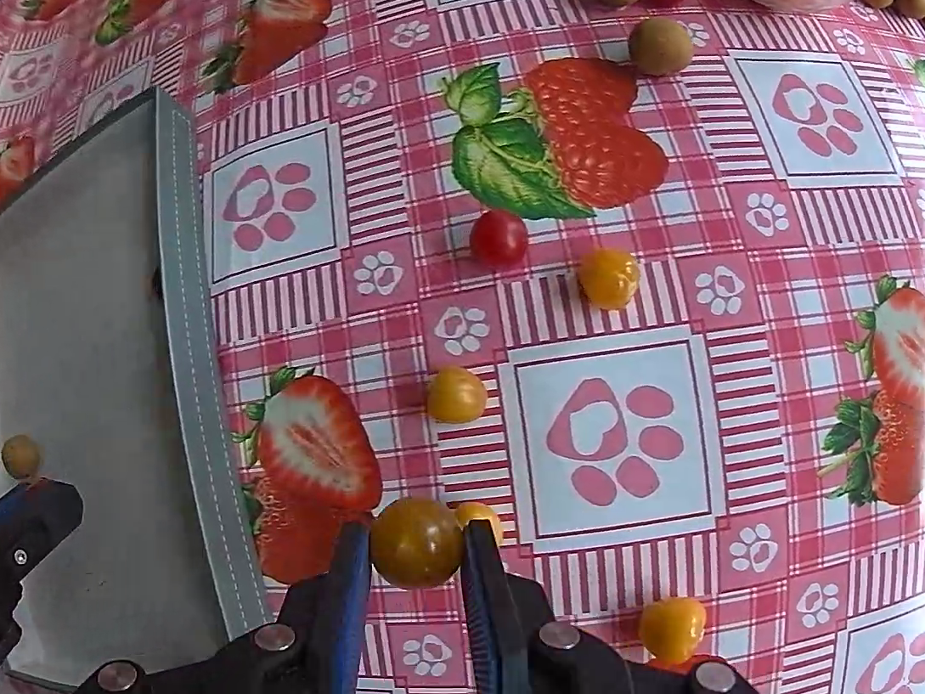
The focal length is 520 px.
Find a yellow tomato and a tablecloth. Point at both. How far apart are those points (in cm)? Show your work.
Yellow tomato: at (415, 541), depth: about 11.4 cm
Tablecloth: at (749, 184), depth: about 16.1 cm
Offset in the image plane: about 17.6 cm
Depth offset = 16.1 - 11.4 = 4.7 cm
Straight-line distance = sqrt(offset in the image plane^2 + depth offset^2) = sqrt(17.6^2 + 4.7^2) = 18.2 cm
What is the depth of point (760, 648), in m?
0.151
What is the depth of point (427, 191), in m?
0.198
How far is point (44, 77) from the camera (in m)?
0.303
